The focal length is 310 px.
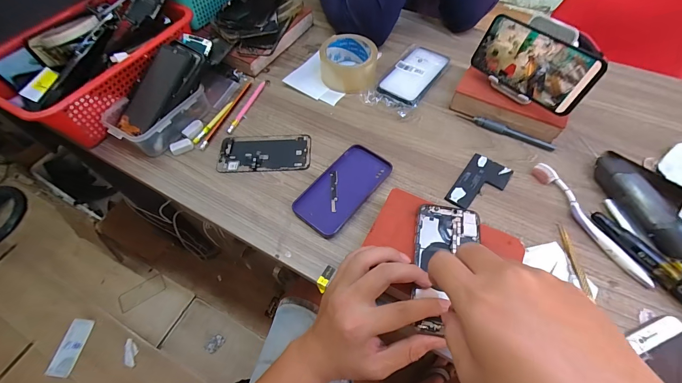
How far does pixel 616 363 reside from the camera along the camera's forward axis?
0.144 m

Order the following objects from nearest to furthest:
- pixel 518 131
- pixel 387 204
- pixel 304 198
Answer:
pixel 387 204 → pixel 304 198 → pixel 518 131

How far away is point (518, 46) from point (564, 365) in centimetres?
41.6

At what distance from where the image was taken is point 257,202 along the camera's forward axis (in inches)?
16.63

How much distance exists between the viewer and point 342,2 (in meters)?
0.551

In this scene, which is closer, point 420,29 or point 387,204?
point 387,204

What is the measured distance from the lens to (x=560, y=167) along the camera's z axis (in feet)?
1.418

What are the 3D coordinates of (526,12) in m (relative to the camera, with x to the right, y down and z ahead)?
(1.090, -1.058, 1.802)

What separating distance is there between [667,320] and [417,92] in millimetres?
413

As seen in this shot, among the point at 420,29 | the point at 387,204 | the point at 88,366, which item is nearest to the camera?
the point at 387,204

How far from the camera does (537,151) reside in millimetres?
450

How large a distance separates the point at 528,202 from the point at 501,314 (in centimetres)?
29.6

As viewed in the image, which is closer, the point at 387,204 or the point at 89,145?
the point at 387,204

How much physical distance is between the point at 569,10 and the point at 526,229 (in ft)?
2.985

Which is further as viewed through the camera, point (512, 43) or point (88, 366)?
point (88, 366)

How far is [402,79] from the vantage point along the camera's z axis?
1.717 feet

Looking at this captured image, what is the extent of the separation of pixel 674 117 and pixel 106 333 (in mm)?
1471

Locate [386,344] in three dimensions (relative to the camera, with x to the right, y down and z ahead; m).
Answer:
(0.045, 0.152, 0.305)

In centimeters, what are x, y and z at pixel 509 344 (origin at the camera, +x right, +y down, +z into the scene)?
(8.7, 7.9, 15.8)

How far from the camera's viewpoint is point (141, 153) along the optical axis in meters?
0.460

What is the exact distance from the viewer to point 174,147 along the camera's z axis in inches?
18.07

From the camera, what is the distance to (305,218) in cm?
39.9

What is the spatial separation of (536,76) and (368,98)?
0.791ft
